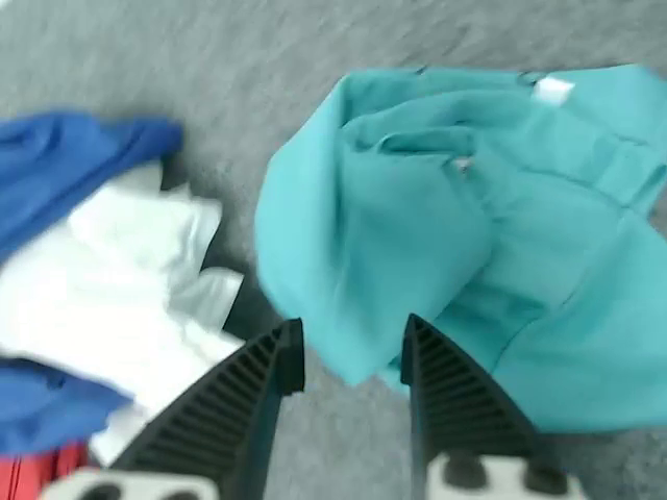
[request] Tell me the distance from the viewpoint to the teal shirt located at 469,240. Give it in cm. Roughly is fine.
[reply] approx. 21 cm
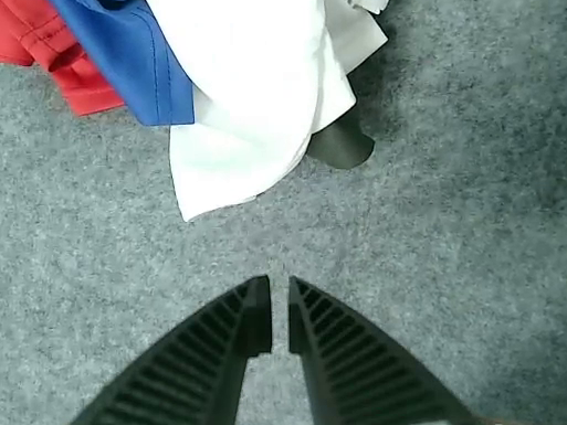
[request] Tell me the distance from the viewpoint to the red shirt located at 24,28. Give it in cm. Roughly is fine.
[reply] approx. 24 cm
